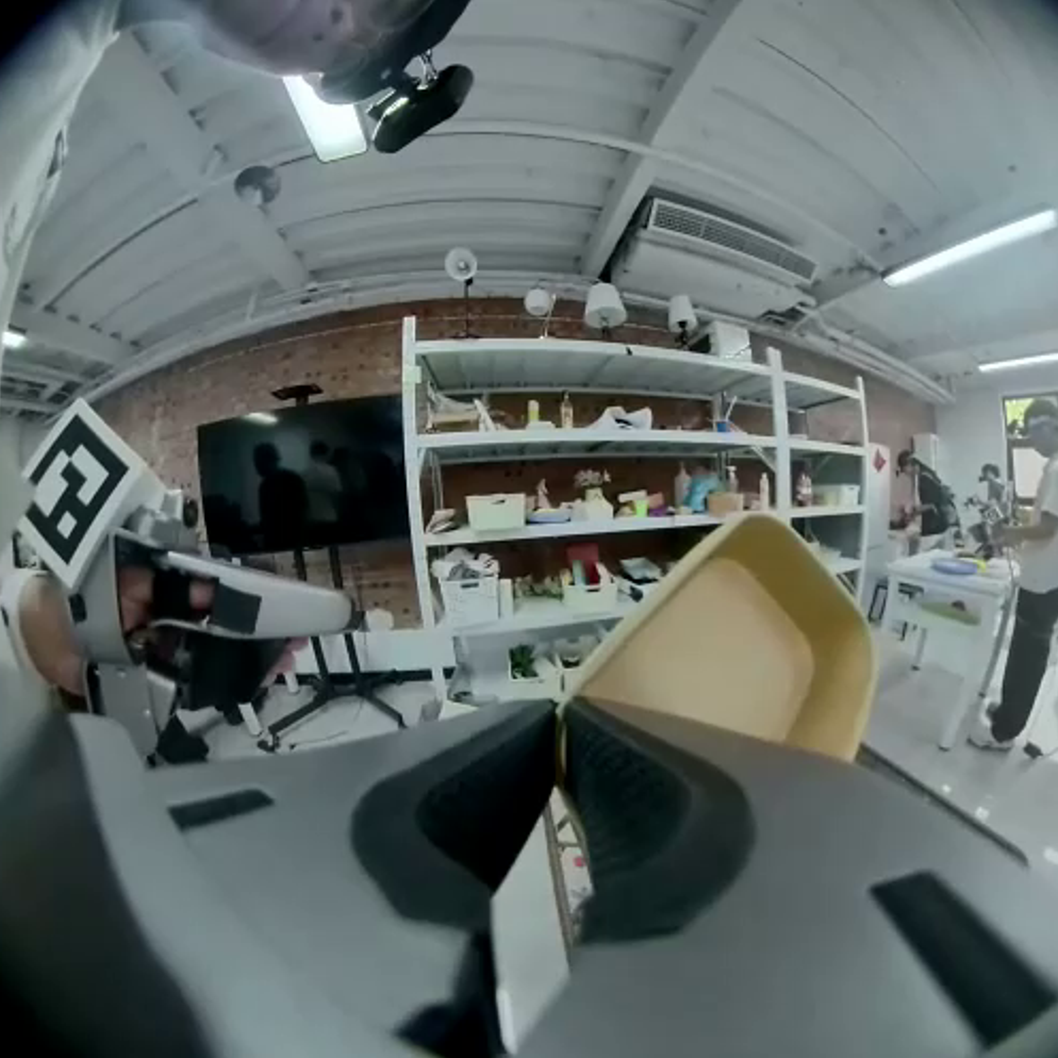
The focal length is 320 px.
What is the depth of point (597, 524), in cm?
149.1
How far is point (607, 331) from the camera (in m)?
1.494
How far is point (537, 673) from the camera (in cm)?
168.3
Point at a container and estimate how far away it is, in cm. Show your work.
Location: (488, 509)
Edges: (469, 513), (524, 513)
Size in the image = 524 − 469 = 55 px
Actual size ≈ 23.2 cm
Distance = focal length × actual size / size in the image = 320 × 23.2 / 55 = 135.0 cm
